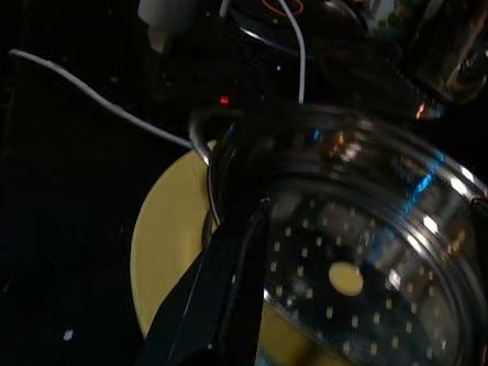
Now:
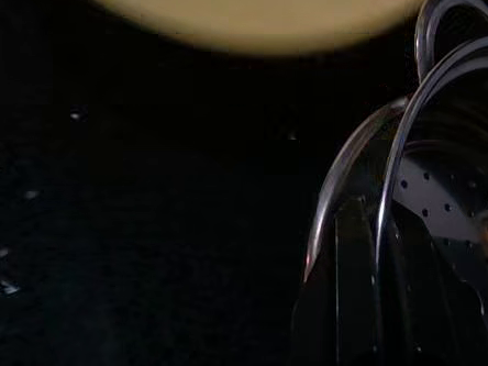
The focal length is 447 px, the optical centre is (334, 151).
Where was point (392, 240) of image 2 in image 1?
on the gripper
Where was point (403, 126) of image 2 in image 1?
on the gripper
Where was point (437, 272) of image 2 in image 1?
on the gripper
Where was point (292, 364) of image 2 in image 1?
on the gripper
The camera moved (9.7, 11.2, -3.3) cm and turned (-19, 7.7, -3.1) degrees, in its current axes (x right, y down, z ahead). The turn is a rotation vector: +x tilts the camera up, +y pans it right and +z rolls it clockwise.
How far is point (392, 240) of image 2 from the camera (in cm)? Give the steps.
Same point in image 1: it moves with the camera, so can't triangulate
Depth: about 8.0 cm
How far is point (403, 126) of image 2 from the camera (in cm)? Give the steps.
Same point in image 1: it moves with the camera, so can't triangulate
Depth: about 9.1 cm
